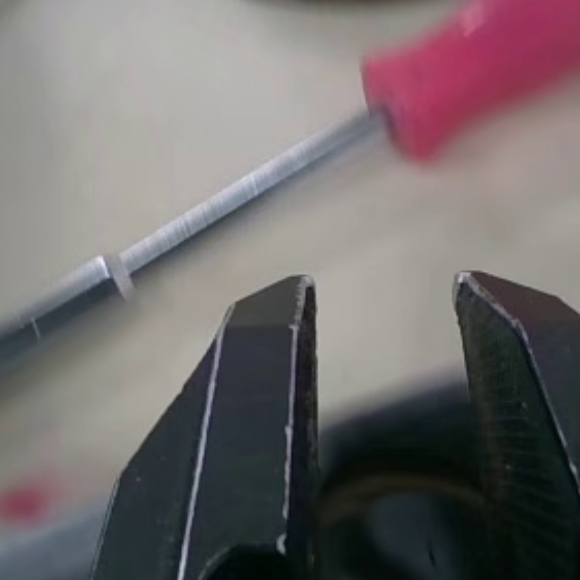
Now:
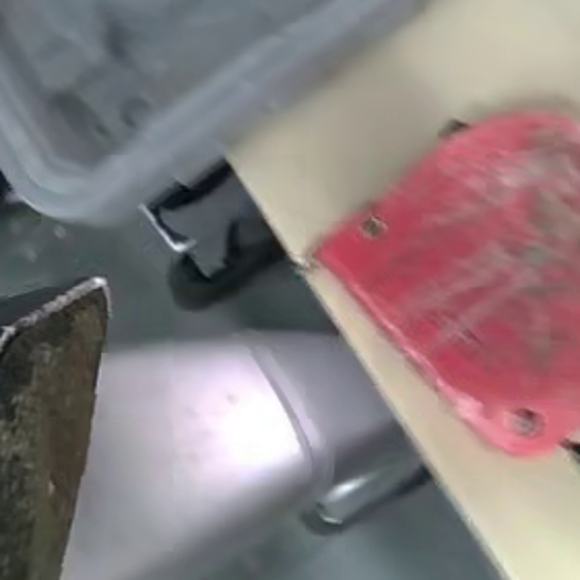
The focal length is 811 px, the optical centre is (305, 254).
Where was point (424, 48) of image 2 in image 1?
out of view
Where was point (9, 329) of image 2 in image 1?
on the gripper
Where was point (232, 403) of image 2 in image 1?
out of view
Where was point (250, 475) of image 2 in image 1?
out of view
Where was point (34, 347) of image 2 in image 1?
on the gripper
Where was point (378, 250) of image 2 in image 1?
out of view
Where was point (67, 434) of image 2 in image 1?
on the gripper
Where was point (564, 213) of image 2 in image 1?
out of view
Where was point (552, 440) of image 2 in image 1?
out of view
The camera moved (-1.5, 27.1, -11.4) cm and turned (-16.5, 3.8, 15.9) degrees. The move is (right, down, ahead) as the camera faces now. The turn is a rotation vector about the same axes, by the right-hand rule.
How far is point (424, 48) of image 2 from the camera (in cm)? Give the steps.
Same point in image 1: out of view, so can't triangulate
Depth ~ 17.8 cm
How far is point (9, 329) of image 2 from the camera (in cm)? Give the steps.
Same point in image 1: it moves with the camera, so can't triangulate
Depth ~ 7.3 cm
